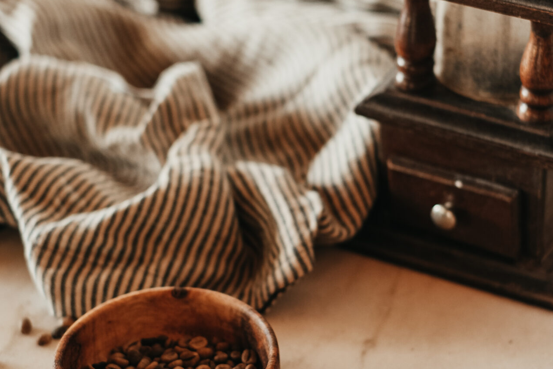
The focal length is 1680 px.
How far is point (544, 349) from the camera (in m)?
0.769
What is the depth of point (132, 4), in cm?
100.2
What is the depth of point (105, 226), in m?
0.795
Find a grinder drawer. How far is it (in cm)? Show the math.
Pixel: (455, 206)
Edge pixels: (388, 179), (520, 233)
Size in pixels = √((520 − 388)² + (233 − 179)²) = 143 px
Real size ≈ 6.8 cm
Distance from the camera = focal length × real size ÷ size in pixels = 1680 × 6.8 ÷ 143 = 79.9 cm
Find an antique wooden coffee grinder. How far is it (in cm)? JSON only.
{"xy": [493, 52], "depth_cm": 77.0}
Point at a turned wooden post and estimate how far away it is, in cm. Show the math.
Pixel: (540, 76)
Edge pixels: (538, 122), (542, 25)
Size in pixels = √((542 − 538)² + (122 − 25)²) = 97 px
Real size ≈ 4.3 cm
Distance from the camera = focal length × real size ÷ size in pixels = 1680 × 4.3 ÷ 97 = 74.5 cm
